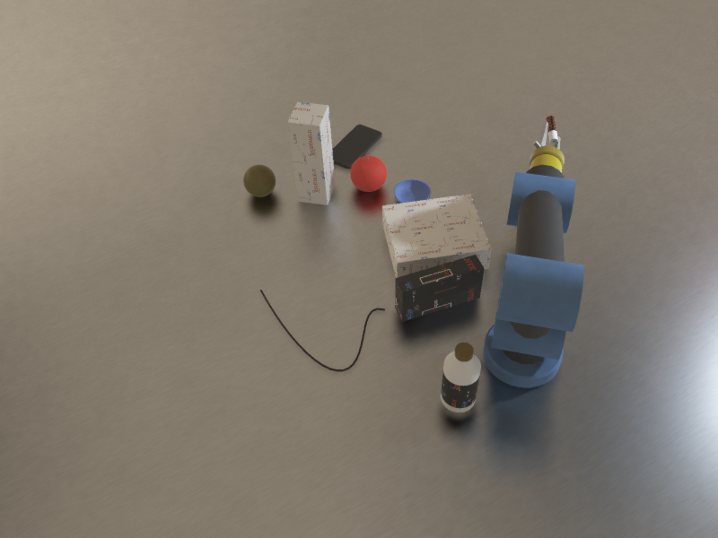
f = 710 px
The distance between the camera and the phone seen at <354, 145> comes out to 1.7 metres.
The depth of the box seen at <438, 287> is 1.3 metres.
The estimated distance from the spot at <549, 175> to the spot at <609, 267> is 0.2 metres.
The estimated depth of the spot at <609, 267> from the camera is 1.4 metres.
Depth comparison of the spot at <411, 264> and the spot at <558, 98>: the farther is the spot at <558, 98>.
The spot at <441, 293> has a depth from the camera of 1.4 metres.
Along the camera's viewing axis, the spot at <430, 276> is 1.3 metres out.
